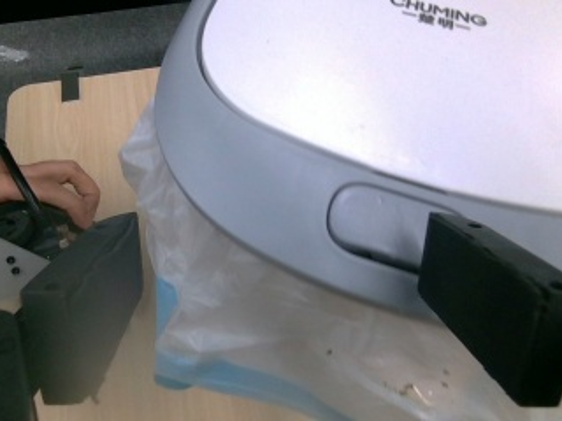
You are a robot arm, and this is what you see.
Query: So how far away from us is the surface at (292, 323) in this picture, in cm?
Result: 13.9
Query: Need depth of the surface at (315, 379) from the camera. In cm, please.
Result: 15.3
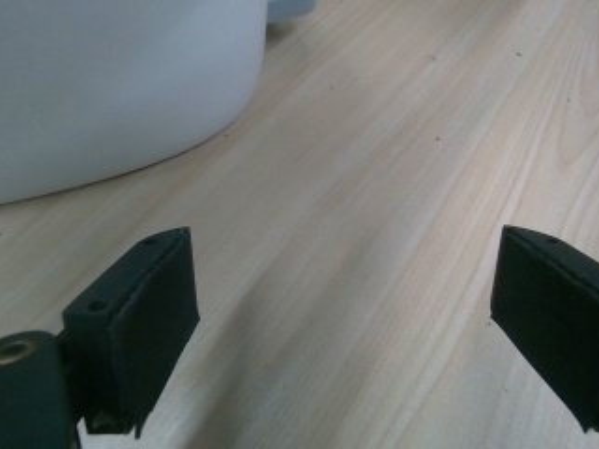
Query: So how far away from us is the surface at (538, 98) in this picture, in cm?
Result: 20.1
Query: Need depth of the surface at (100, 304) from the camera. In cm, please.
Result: 6.6
